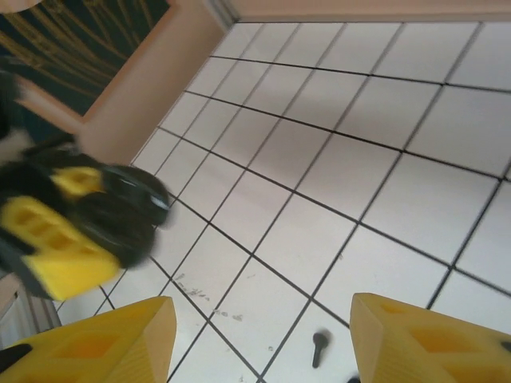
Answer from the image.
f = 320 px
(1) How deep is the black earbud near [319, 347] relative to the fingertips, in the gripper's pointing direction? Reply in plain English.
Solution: The forward distance from the fingertips along the gripper's pointing direction to the black earbud near [319, 347] is 14.6 cm.
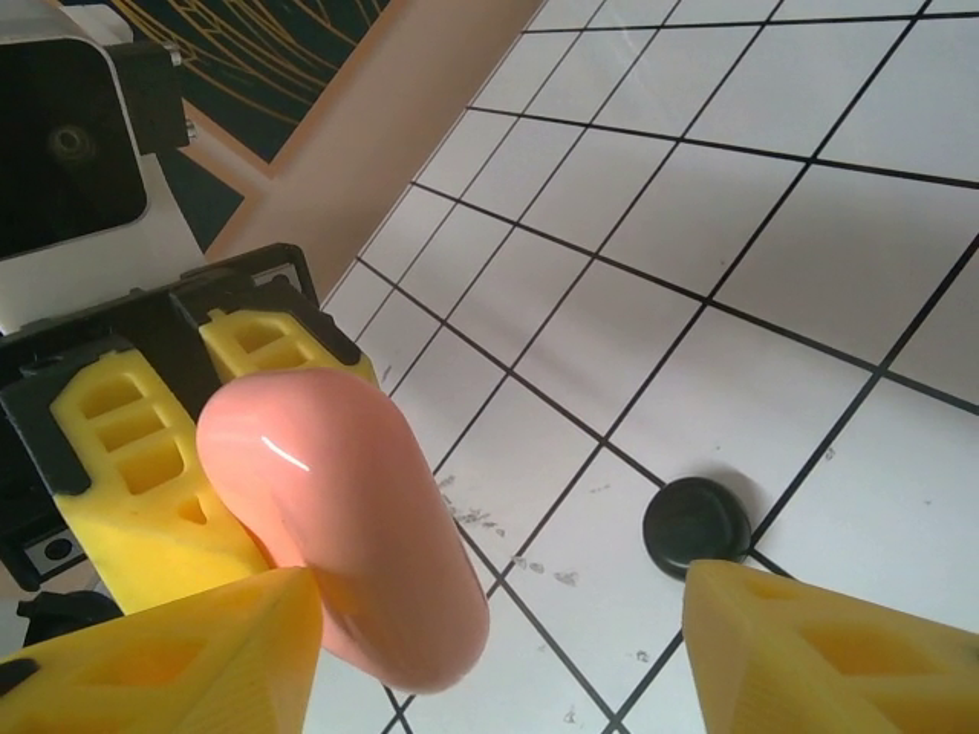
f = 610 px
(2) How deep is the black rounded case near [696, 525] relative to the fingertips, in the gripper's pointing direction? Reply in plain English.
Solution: The forward distance from the fingertips along the gripper's pointing direction to the black rounded case near [696, 525] is 15.0 cm.
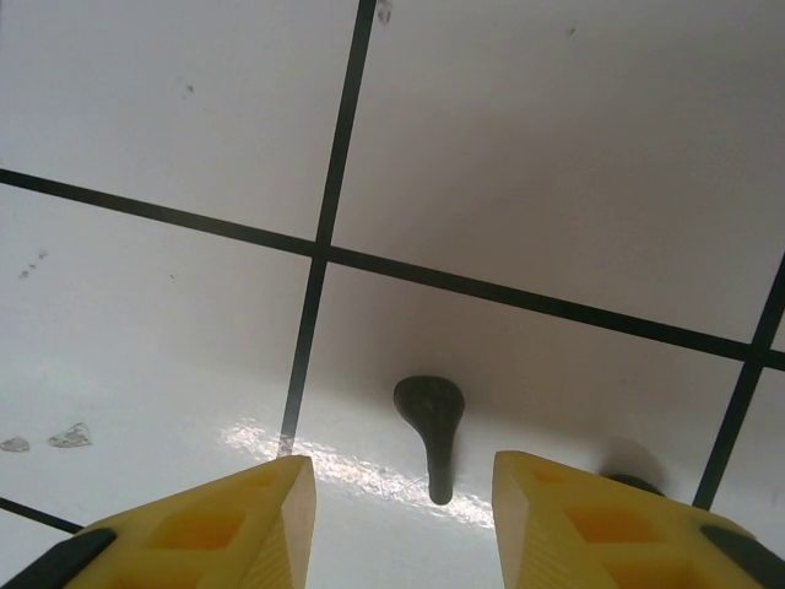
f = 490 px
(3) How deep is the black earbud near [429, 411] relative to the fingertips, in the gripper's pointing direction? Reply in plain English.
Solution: The forward distance from the fingertips along the gripper's pointing direction to the black earbud near [429, 411] is 1.8 cm.
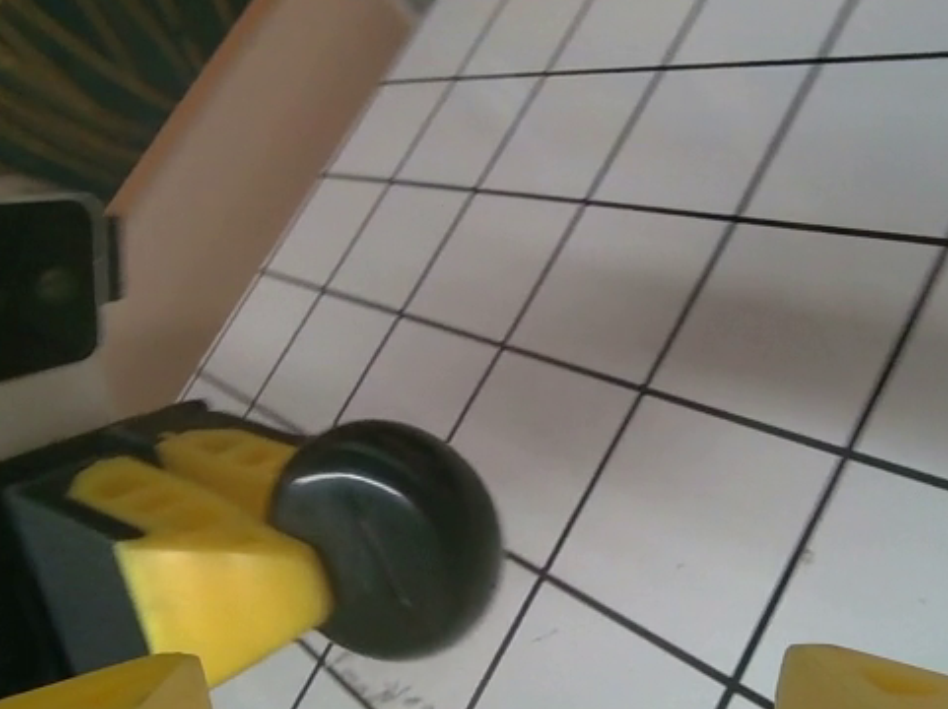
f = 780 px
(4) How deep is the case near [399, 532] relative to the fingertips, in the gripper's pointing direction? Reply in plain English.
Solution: The forward distance from the fingertips along the gripper's pointing direction to the case near [399, 532] is 4.6 cm.
